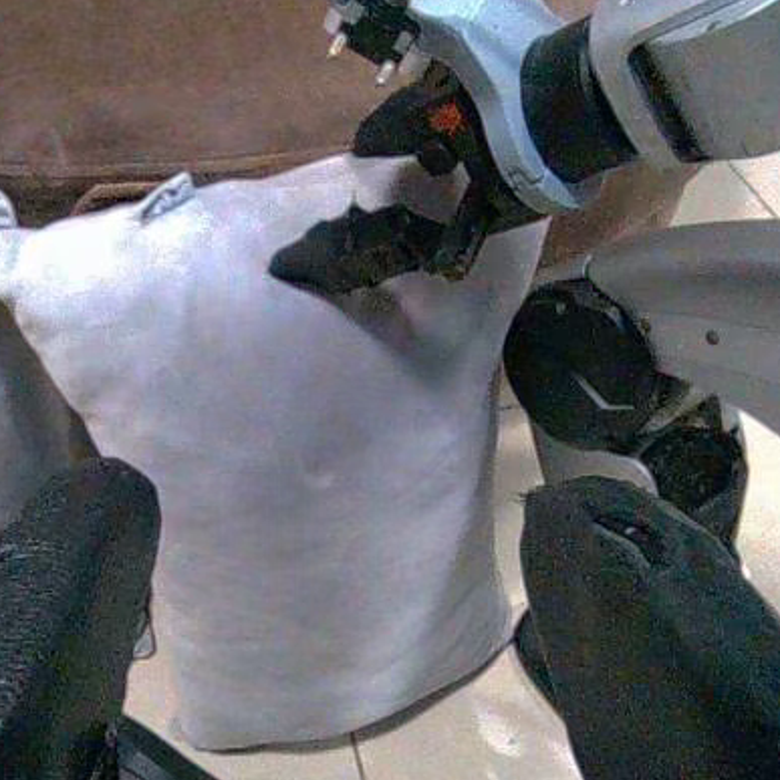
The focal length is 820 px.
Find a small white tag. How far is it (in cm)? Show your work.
Location: (170, 194)
Endpoints: (138, 214), (192, 182)
Size in the image = sqrt((192 - 138)**2 + (214 - 182)**2) = 63 px
Actual size ~ 2.6 cm
Depth = focal length * actual size / size in the image = 820 * 2.6 / 63 = 33.8 cm
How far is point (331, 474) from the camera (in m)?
0.390
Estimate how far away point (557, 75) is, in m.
0.253
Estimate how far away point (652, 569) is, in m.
0.075
